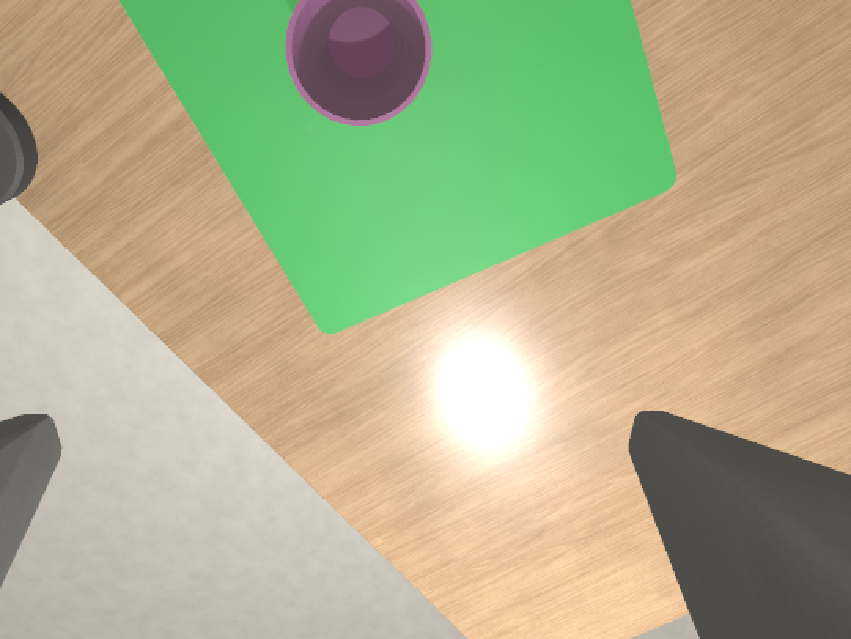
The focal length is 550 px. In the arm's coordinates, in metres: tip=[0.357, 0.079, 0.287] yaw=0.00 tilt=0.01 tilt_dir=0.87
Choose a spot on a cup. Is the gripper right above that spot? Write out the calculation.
Cup: pixel (357, 48)
Going straight down, the gripper lands at: (365, 121)
Gap right in the image ≈ -0.004 m
Gap up in the image ≈ 0.048 m
Image right, in the arm's axes = (cos(yaw), sin(yaw)) = (cos(0.00), sin(0.00)) = (1.000, 0.000)
Image up, in the arm's axes = (-sin(yaw), cos(yaw)) = (0.000, 1.000)
Move = gap right · image right + gap up · image up = -0.004 · (1.000, 0.000) + 0.048 · (0.000, 1.000) = (-0.004, 0.048) m
Target = tip + move = (0.357, 0.079) + (-0.004, 0.048) = (0.353, 0.127) m
Distance to move = √((-0.004)² + 0.048²) = 0.048 m
Lined up (within 0.02 m)? 0.048 ≥ 0.02, so no
